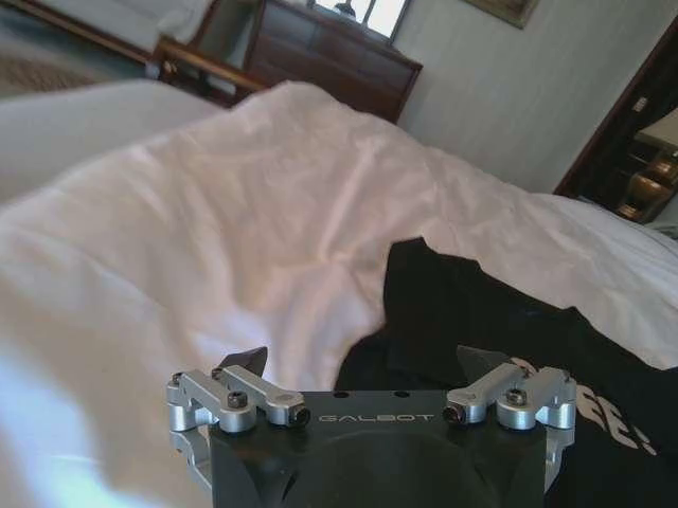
**The surface at column 323, row 280 and the surface at column 640, row 76: which one is nearer to the camera?**
The surface at column 323, row 280.

**Is the surface at column 412, row 356 in front of the surface at column 152, row 363, as seen from the camera? (Y/N)**
N.

**I want the one farther from the camera, the surface at column 254, row 231 or the surface at column 537, row 144.**
The surface at column 537, row 144.

